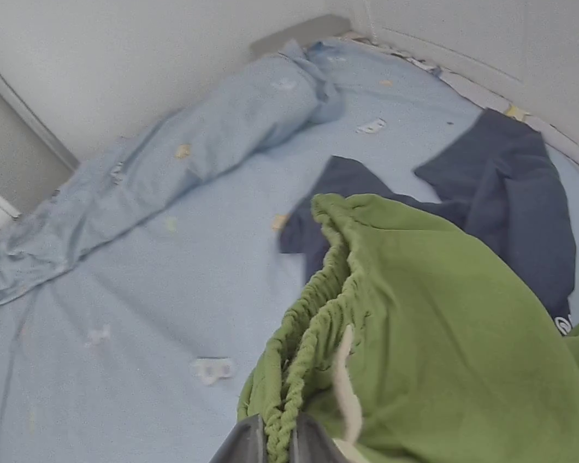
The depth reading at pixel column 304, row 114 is 48.1cm.
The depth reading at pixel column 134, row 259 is 44.2cm.
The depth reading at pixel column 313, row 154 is 45.1cm.
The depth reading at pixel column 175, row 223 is 46.5cm.
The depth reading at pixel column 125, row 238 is 49.4cm.
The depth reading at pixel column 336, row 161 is 41.2cm.
